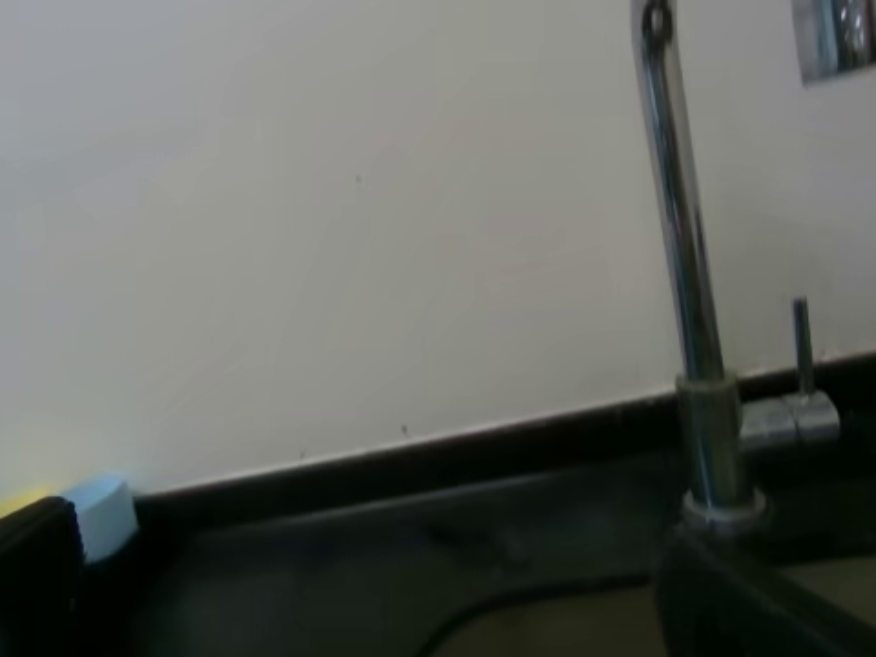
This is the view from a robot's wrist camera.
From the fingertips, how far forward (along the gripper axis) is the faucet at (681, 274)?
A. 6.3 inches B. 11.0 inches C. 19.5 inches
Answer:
B
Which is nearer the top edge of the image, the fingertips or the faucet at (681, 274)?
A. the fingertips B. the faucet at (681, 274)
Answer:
B
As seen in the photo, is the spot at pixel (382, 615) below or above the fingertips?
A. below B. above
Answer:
A
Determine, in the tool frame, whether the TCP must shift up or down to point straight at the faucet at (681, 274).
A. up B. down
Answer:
B
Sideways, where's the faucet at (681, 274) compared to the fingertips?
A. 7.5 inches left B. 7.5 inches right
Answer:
B
